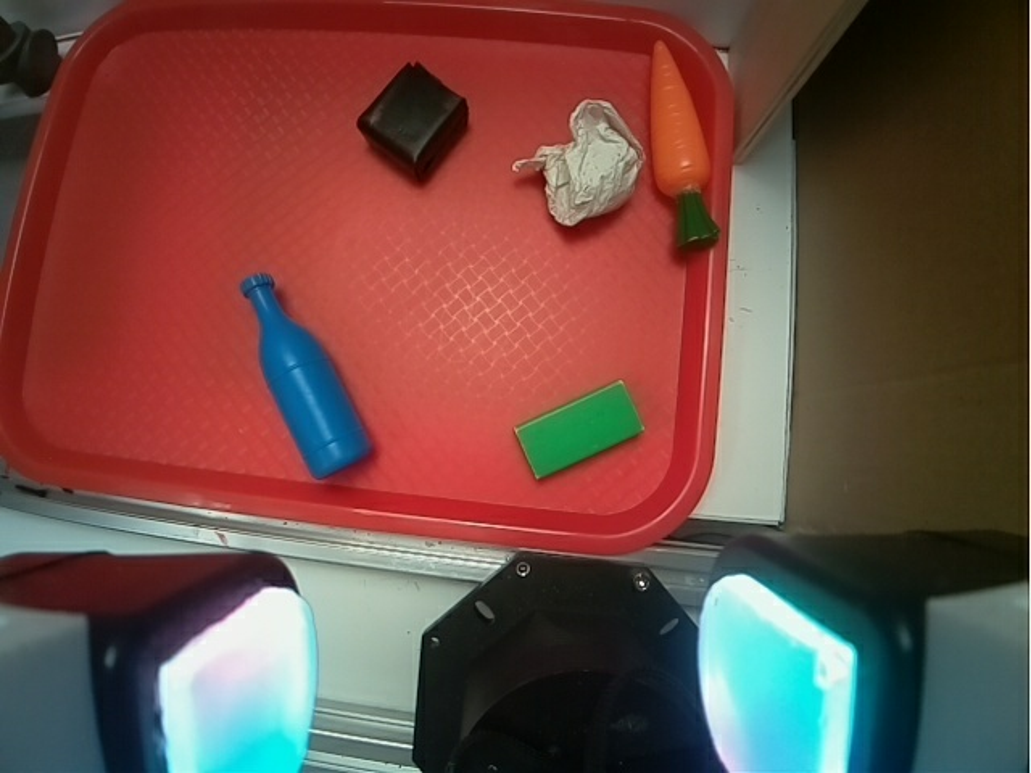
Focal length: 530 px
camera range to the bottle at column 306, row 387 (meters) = 0.27
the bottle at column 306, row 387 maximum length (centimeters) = 11
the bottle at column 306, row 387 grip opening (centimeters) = 3
